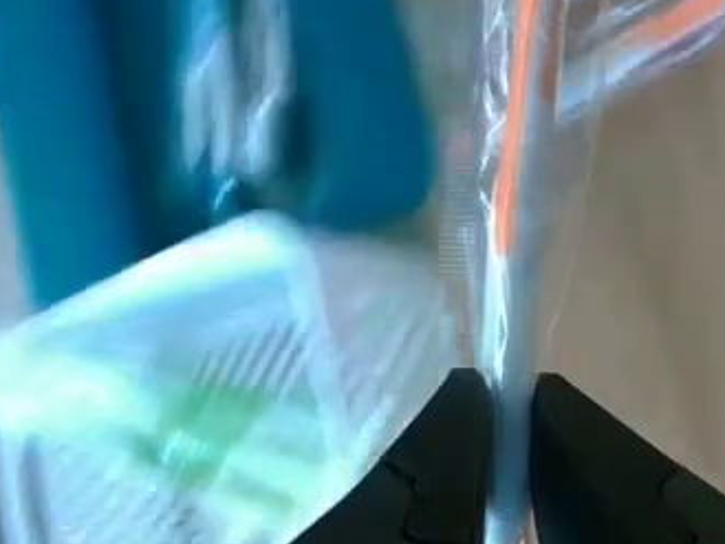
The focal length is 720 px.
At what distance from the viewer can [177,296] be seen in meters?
0.257

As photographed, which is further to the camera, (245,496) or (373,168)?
(245,496)

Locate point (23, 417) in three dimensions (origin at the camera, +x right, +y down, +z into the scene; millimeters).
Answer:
(-129, 56, 286)

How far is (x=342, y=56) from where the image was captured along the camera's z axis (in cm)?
25.2

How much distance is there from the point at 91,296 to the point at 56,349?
0.034 metres

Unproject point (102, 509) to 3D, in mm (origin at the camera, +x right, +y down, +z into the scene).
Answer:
(-112, 104, 320)

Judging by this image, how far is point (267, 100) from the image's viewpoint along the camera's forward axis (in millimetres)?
308

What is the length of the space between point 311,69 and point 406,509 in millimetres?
261

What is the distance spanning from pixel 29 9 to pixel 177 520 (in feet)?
0.818

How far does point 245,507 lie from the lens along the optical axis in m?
0.277

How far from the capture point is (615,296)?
223mm

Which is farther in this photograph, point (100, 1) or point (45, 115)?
point (100, 1)

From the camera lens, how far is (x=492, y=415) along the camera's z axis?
91 mm

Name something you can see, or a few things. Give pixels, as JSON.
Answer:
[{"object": "orange toothbrush", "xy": [510, 155]}]

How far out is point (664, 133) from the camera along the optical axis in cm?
21.2

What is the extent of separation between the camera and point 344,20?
0.847ft

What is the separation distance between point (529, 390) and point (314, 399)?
0.186m

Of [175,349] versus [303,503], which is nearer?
[303,503]
